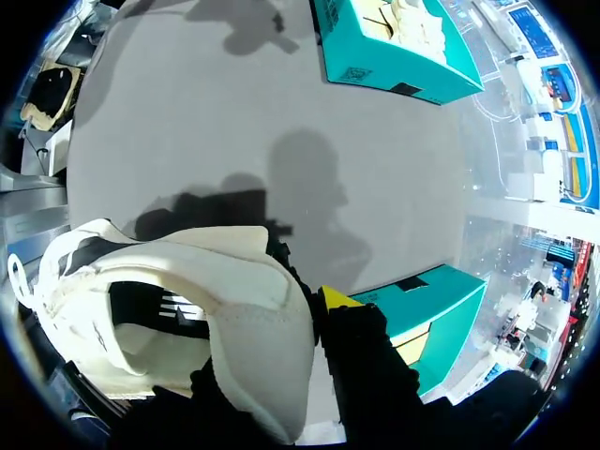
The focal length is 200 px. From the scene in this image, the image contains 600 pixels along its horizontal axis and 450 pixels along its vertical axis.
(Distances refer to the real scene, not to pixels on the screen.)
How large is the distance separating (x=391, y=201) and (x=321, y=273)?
0.600ft

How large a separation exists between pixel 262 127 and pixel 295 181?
10.2 cm

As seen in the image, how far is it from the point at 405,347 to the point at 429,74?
0.64m

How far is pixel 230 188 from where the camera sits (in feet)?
0.94

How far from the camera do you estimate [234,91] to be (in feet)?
0.87

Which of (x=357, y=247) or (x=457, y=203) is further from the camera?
(x=457, y=203)

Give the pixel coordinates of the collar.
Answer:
[253,320]

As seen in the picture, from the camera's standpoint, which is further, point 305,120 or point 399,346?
point 399,346

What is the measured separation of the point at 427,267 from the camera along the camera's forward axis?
0.39 metres

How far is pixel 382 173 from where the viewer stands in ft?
1.09

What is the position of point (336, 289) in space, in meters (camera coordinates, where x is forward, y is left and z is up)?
(0.345, -0.058, -0.134)

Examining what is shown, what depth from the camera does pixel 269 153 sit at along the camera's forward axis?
0.29m

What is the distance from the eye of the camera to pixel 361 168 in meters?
0.32

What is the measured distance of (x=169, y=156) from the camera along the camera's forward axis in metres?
0.26

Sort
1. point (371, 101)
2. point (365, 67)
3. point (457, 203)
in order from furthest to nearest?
point (457, 203), point (371, 101), point (365, 67)

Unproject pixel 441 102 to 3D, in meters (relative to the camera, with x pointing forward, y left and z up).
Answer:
(0.322, -0.315, 0.261)

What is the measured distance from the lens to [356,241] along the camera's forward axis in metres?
0.34

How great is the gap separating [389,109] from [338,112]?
0.11 meters
